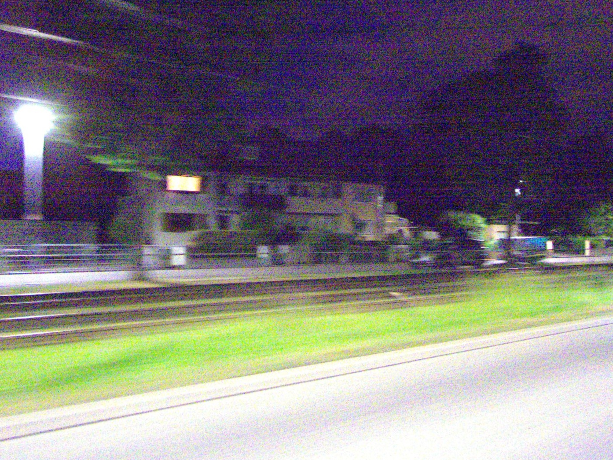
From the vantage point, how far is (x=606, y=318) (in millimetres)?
7795

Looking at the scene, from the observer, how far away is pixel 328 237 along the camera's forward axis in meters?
27.5

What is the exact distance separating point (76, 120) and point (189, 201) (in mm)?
16970

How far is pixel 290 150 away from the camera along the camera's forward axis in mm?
36236

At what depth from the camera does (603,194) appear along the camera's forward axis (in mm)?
50937

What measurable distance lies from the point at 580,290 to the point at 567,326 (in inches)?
111

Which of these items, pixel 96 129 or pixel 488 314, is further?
pixel 96 129

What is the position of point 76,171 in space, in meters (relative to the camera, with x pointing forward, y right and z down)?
(62.59, -34.19, -8.42)

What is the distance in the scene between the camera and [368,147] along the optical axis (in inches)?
2235

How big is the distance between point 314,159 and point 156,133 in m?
23.0

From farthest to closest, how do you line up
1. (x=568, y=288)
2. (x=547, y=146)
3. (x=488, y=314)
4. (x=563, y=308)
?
(x=547, y=146)
(x=568, y=288)
(x=563, y=308)
(x=488, y=314)

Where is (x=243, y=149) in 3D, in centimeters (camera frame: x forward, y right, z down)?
(3349, -494, -606)

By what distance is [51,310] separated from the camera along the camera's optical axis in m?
8.43

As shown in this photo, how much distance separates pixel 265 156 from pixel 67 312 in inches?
1064

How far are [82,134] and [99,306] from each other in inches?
238

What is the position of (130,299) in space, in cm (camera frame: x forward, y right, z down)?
(984, -410, 154)

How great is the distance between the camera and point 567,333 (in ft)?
21.8

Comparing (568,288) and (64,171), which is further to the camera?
(64,171)

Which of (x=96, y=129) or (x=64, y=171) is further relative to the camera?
(x=64, y=171)

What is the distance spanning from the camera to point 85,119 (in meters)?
12.6

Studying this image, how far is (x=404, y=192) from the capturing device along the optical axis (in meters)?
58.8

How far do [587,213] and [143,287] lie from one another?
55247mm

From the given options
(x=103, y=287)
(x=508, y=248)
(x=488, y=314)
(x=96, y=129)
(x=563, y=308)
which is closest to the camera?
(x=488, y=314)
